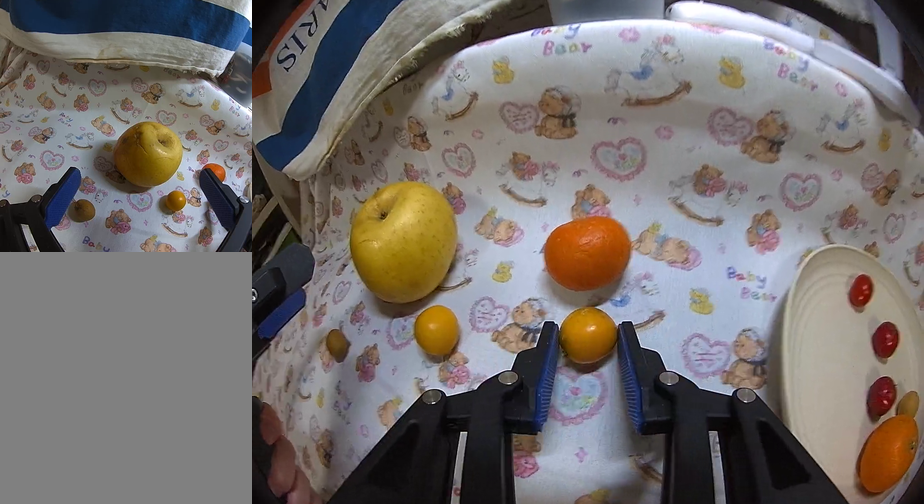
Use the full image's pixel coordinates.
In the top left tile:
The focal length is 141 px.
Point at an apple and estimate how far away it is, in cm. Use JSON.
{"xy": [148, 153], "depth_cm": 15.1}
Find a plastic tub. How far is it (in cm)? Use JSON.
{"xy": [248, 80], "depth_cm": 18.9}
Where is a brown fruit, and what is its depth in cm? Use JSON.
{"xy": [82, 211], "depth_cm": 11.7}
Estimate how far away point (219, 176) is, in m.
0.209
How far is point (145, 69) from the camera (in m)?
0.204
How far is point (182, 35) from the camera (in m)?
0.144
